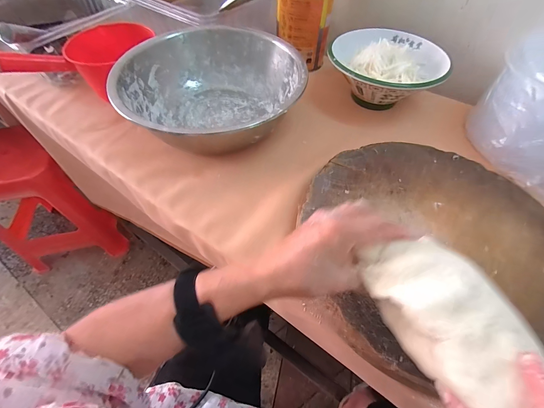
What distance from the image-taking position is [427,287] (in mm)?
199

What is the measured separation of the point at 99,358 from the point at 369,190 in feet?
1.210

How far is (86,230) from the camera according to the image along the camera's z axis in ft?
3.295

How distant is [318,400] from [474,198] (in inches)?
31.89

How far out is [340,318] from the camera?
29.9 centimetres

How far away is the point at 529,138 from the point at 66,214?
125.0 cm

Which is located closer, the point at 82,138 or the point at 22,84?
the point at 82,138

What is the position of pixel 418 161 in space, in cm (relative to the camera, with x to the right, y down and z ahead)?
(24.3, -7.1, 43.4)

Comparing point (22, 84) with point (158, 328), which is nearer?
point (158, 328)

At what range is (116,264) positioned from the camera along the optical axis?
43.85 inches

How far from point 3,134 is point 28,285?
0.596 metres

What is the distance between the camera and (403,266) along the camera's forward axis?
0.213 metres

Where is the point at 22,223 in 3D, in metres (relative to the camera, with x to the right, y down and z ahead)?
(-0.986, 0.078, 1.038)

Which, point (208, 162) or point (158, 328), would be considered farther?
point (208, 162)

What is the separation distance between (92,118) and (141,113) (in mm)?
151

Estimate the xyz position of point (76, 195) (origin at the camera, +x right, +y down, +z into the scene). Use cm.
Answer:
(-66.6, -2.9, 89.6)

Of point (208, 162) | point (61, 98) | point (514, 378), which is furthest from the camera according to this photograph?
point (61, 98)

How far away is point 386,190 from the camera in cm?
40.0

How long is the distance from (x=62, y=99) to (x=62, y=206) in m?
0.462

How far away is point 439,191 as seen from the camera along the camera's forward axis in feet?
1.304

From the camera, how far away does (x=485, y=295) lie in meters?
0.190

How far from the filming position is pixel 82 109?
1.890 feet

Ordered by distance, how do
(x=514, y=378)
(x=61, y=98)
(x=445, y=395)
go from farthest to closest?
1. (x=61, y=98)
2. (x=445, y=395)
3. (x=514, y=378)
